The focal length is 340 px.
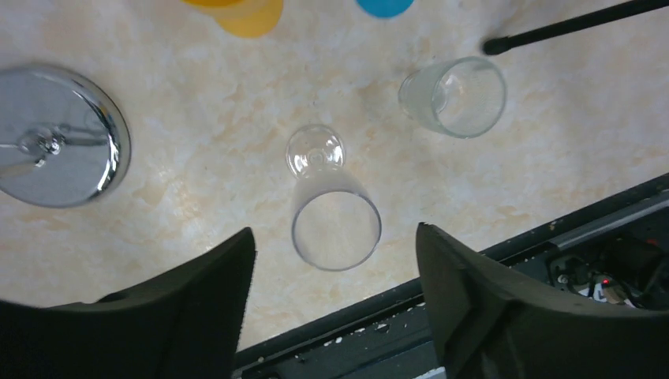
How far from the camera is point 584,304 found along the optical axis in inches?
2.50

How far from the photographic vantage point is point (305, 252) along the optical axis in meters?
0.202

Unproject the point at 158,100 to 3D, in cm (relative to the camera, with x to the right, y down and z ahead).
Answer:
(-19.4, -9.5, 36.0)

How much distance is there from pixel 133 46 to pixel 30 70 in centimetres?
9.4

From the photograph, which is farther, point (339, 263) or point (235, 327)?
point (339, 263)

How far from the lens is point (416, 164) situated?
1.369 ft

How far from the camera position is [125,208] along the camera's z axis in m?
0.388

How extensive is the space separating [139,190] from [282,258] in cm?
18.4

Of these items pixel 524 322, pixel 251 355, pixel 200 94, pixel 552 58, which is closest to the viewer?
pixel 524 322

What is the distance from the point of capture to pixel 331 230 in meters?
0.202

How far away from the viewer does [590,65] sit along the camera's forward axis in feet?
1.342

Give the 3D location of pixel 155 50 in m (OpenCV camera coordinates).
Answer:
(-0.190, -0.142, 0.346)

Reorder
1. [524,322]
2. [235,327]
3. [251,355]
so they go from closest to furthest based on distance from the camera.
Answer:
[524,322], [235,327], [251,355]

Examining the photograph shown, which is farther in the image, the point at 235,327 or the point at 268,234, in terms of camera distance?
the point at 268,234

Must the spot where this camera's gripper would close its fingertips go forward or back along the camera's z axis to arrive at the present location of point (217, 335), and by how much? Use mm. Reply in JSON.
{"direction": "back", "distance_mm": 48}

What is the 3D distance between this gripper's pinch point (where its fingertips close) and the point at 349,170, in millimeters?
263

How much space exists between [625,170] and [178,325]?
1.876 feet

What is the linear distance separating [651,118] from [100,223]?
69.7cm

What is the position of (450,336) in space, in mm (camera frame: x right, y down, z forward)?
(34, 46, 106)

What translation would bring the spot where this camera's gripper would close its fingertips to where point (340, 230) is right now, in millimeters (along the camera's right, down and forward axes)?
(0, 5, 53)

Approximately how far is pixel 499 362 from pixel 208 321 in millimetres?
74

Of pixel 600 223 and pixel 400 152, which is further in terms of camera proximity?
pixel 600 223

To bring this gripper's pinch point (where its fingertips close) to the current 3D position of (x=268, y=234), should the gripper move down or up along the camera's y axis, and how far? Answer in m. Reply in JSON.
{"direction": "down", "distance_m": 0.035}

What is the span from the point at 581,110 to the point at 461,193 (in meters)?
0.183

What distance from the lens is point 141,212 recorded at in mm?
391

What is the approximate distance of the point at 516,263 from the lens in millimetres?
475

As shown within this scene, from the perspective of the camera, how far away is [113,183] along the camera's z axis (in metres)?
0.371
